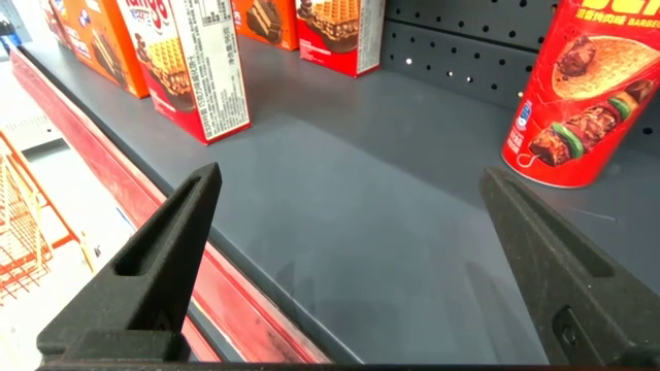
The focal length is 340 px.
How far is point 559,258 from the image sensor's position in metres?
0.080

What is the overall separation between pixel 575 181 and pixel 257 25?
438 millimetres

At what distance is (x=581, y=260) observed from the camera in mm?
82

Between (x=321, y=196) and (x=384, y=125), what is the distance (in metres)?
0.116

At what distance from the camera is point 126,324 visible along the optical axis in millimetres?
64

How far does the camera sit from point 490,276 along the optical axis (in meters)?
0.205

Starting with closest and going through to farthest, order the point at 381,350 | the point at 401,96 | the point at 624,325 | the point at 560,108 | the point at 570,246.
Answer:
the point at 624,325 → the point at 570,246 → the point at 381,350 → the point at 560,108 → the point at 401,96

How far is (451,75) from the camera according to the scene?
381 millimetres

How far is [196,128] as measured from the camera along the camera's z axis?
11.69 inches

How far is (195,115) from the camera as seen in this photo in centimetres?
28.8

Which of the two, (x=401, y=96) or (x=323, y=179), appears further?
(x=401, y=96)

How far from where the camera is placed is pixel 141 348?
59mm

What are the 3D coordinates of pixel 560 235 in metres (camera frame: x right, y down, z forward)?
(0.061, 0.014, 0.088)

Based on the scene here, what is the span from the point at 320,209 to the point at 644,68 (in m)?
0.214

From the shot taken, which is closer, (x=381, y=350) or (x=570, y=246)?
(x=570, y=246)

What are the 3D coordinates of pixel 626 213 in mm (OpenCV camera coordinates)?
(223, 23, 250)

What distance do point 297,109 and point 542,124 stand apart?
0.217 metres
